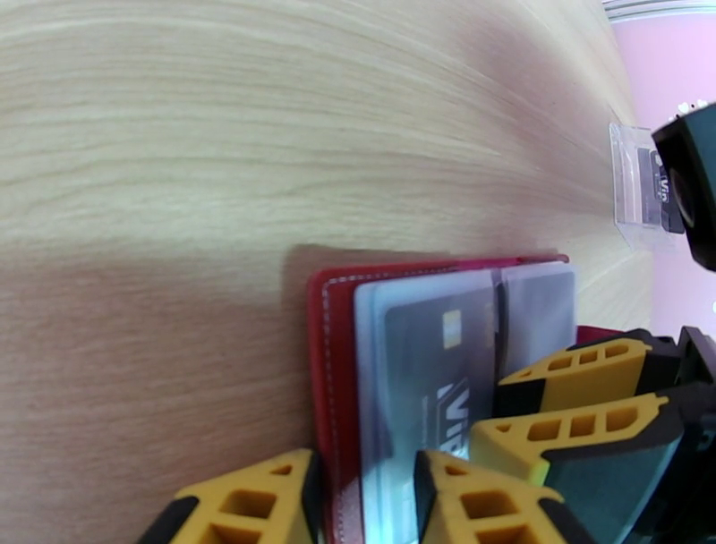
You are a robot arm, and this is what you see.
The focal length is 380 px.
Measured from the camera, the holder at (649,193) is 26 cm away.
The distance between the lens and the point at (339,351) is 9 cm.
Of the point at (309,343) and the point at (556,51), the one with the larger depth is the point at (556,51).
By my estimate, the point at (259,67) is 8 cm from the camera.
In camera coordinates, the point at (251,145) has a depth of 8 cm.
